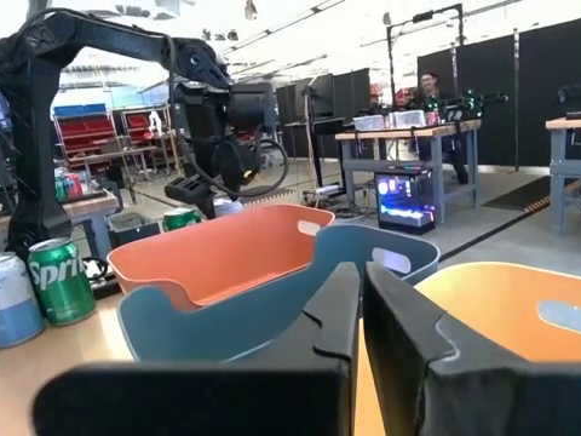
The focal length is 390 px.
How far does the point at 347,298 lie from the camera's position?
82 millimetres

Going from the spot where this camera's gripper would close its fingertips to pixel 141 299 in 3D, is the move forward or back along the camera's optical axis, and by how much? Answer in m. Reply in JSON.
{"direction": "forward", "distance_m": 0.274}

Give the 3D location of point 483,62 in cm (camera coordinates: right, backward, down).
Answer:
(235.0, -459.4, -189.2)

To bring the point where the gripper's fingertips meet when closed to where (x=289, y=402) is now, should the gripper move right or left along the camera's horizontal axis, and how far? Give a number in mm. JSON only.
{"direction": "left", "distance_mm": 20}

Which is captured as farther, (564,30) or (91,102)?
(91,102)

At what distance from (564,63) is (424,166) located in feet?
6.89

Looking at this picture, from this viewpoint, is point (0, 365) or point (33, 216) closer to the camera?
point (0, 365)

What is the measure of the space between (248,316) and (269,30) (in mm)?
5955

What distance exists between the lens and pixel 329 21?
5473 mm

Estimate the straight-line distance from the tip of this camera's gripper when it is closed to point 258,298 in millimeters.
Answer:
327

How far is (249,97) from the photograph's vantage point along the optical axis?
57.3 centimetres

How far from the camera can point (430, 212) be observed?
3360 mm

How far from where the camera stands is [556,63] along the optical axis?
3.91 metres

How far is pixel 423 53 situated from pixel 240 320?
18.036ft

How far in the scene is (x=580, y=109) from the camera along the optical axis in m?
3.22

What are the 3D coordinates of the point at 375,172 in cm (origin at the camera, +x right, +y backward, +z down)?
(80.7, -365.8, -42.6)

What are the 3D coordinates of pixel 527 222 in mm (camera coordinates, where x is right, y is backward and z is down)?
(1995, -3156, 36)

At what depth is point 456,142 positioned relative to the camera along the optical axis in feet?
12.21

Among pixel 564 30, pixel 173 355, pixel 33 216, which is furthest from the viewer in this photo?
pixel 564 30

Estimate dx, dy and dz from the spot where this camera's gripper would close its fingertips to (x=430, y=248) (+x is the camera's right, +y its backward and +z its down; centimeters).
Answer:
(12.3, -28.4, 1.3)

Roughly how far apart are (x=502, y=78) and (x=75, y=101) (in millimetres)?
5112

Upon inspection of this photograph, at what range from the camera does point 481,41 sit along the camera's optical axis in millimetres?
4577

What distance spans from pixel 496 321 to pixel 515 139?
4.97 meters

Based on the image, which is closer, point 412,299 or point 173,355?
point 412,299

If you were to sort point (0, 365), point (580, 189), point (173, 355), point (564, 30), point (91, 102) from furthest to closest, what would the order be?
point (91, 102) > point (564, 30) > point (580, 189) > point (0, 365) > point (173, 355)

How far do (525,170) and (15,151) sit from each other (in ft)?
16.38

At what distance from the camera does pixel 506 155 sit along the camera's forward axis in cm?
457.7
